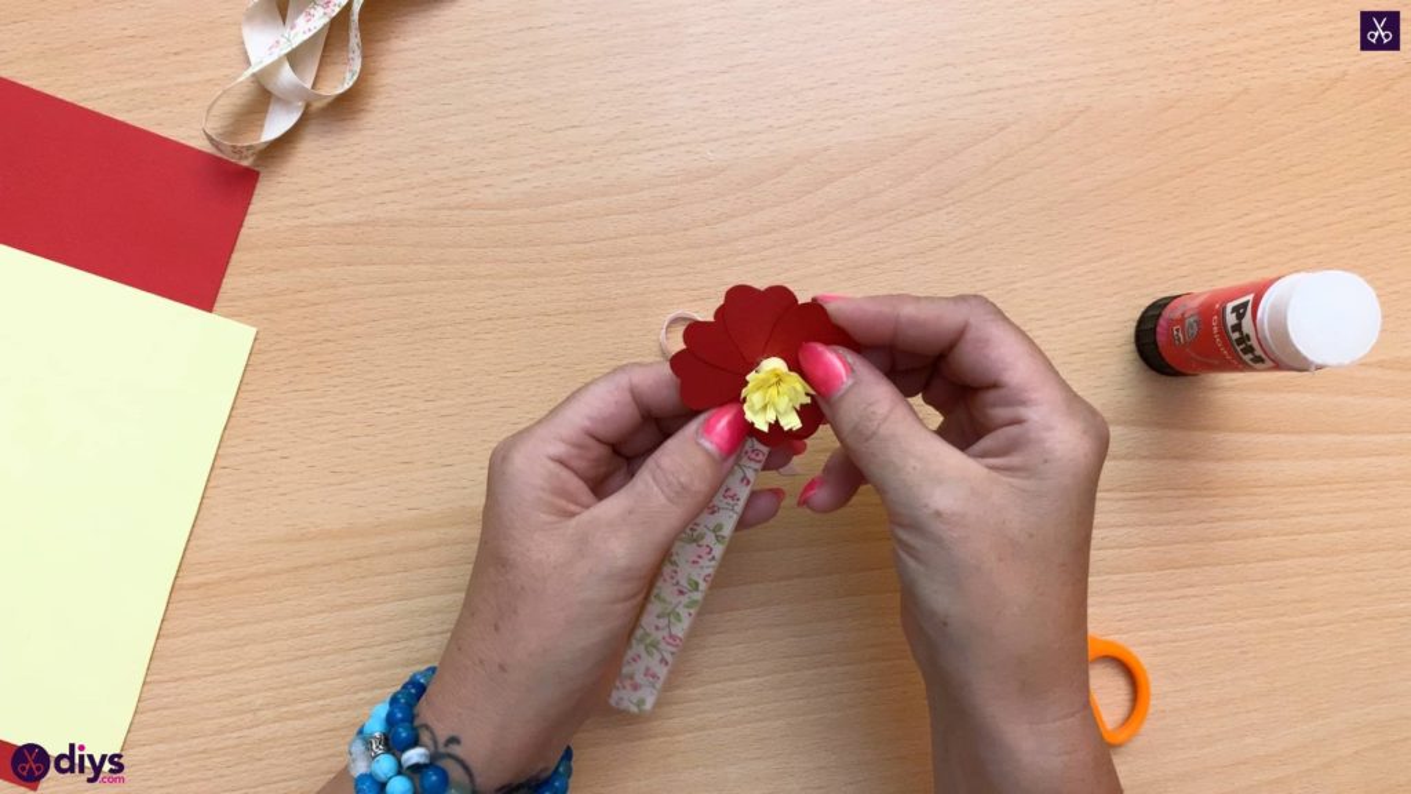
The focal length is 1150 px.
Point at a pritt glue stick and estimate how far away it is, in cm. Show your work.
Position in the image: (1262, 327)
Edges: (1136, 341), (1378, 313)
Size in pixels = √((1378 - 1136)² + (341 - 313)²) = 244 px
Physical size ≈ 7.7 cm
Depth = focal length · physical size / size in pixels = 1150 · 7.7 / 244 = 36.3 cm
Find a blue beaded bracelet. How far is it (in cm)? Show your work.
Position in the image: (414, 761)
Edges: (354, 739), (572, 776)
Size in pixels = √((572 - 354)² + (776 - 739)²) = 221 px
Physical size ≈ 6.9 cm
Depth = focal length · physical size / size in pixels = 1150 · 6.9 / 221 = 35.9 cm
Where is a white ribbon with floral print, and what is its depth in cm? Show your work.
Position in the image: (685, 587)
Edges: (623, 710), (755, 441)
Size in pixels = √((755 - 623)² + (710 - 441)²) = 300 px
Physical size ≈ 9.9 cm
Depth = focal length · physical size / size in pixels = 1150 · 9.9 / 300 = 38.0 cm
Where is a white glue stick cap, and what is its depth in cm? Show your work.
Position in the image: (1319, 320)
Edges: (1258, 327), (1379, 310)
Size in pixels = √((1379 - 1258)² + (327 - 310)²) = 122 px
Physical size ≈ 3.7 cm
Depth = focal length · physical size / size in pixels = 1150 · 3.7 / 122 = 34.9 cm
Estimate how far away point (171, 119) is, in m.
0.417
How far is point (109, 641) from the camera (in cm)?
39.1
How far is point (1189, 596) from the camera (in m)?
0.416
